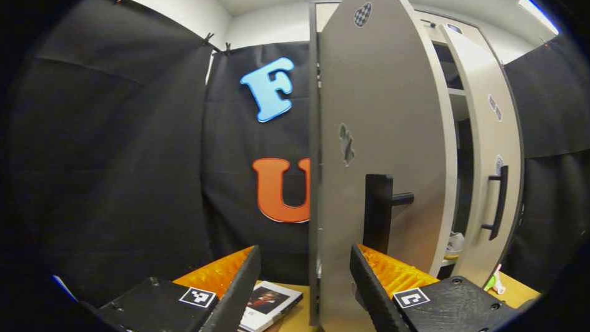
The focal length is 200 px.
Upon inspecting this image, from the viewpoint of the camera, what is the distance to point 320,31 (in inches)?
13.44

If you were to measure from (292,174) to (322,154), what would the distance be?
1.728 feet

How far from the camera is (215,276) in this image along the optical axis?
0.090 m

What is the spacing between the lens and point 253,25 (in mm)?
1346

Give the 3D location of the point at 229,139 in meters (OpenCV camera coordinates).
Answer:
(-0.310, -0.142, 0.899)

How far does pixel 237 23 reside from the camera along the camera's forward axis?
1368 millimetres

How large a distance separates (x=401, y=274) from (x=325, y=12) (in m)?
0.554

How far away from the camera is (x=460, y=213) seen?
19.53 inches

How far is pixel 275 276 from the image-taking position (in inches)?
33.87

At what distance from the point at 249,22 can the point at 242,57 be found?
938 mm

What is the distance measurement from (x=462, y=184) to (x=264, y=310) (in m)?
0.803

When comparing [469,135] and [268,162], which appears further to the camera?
[268,162]

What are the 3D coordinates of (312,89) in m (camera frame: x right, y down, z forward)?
(0.031, -0.160, 0.340)

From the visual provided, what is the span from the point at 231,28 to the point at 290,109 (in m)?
1.385

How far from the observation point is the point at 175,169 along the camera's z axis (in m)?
0.729

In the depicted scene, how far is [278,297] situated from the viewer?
54.9cm

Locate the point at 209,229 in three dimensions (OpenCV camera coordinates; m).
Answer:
(-0.429, 0.352, 0.879)

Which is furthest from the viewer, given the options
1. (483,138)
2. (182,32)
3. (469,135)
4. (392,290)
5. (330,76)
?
(182,32)

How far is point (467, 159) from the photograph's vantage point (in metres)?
0.473

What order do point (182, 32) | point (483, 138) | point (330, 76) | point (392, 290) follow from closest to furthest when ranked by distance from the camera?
1. point (392, 290)
2. point (483, 138)
3. point (330, 76)
4. point (182, 32)

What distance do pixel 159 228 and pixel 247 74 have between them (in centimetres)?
90.9

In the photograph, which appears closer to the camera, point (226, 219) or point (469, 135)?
point (469, 135)
